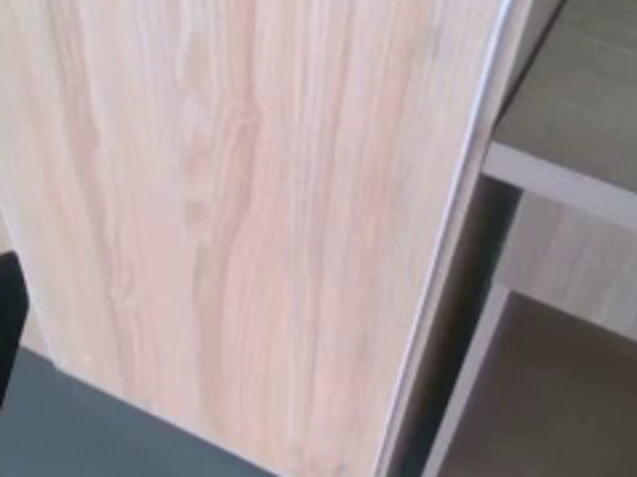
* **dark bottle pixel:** No dark bottle in this image
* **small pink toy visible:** NO
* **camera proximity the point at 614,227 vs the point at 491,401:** The point at 614,227
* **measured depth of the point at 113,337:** 981 mm
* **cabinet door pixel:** 222,113
